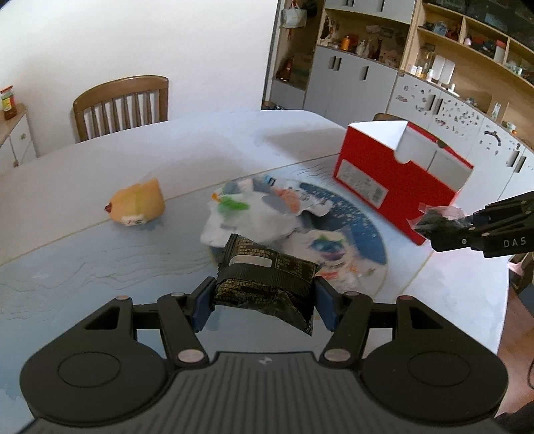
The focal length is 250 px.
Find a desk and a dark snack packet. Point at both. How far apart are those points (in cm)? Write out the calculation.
Desk: pixel (83, 267), depth ~ 23.0 cm
Dark snack packet: pixel (267, 280), depth ~ 11.8 cm
Difference across the image ~ 21.2 cm
Depth difference = 23.0 - 11.8 = 11.2 cm
Straight-line distance = sqrt(difference across the image**2 + depth difference**2) = sqrt(21.2**2 + 11.2**2) = 24.0 cm
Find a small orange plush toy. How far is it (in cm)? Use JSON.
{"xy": [139, 204], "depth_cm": 27.1}
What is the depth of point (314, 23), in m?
2.148
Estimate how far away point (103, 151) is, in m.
0.416
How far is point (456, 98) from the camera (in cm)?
130.2
